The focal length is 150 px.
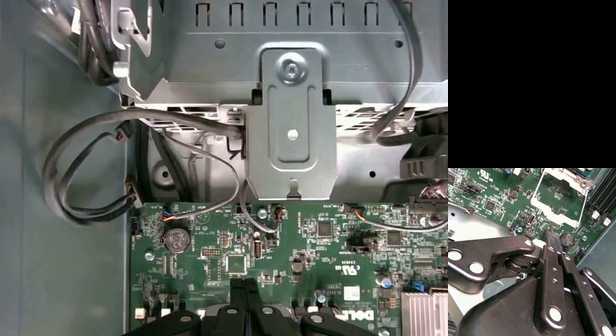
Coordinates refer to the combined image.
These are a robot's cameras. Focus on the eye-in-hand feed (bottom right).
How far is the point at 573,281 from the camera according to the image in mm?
98

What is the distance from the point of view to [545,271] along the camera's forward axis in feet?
0.292

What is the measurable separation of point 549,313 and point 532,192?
0.579ft

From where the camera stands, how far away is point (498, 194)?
0.207m

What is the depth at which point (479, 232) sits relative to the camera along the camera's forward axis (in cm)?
25.4

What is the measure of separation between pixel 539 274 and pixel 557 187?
146 millimetres

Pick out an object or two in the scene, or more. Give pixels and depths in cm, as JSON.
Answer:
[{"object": "open cpu cover", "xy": [556, 214], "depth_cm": 21.5}]

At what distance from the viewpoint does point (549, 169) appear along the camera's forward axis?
17.8 centimetres

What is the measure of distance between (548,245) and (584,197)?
12.0 cm

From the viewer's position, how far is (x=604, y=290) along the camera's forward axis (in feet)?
0.343

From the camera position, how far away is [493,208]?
0.217 m

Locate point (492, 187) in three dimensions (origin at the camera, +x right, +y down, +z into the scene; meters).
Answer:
(-0.052, -0.086, 0.201)

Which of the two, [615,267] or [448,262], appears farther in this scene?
[615,267]

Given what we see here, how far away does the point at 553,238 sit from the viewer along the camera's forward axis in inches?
5.89

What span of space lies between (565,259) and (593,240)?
0.138 meters

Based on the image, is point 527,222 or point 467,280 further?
point 527,222

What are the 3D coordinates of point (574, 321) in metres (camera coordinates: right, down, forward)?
(0.020, 0.034, 0.073)
